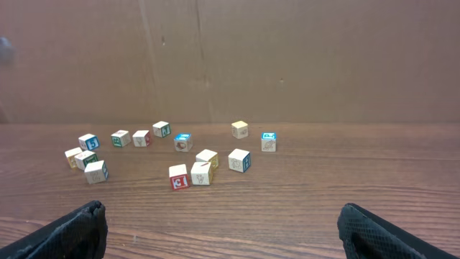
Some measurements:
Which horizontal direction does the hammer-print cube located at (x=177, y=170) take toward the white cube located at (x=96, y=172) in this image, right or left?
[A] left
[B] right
A

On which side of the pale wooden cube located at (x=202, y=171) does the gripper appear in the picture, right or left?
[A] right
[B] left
A

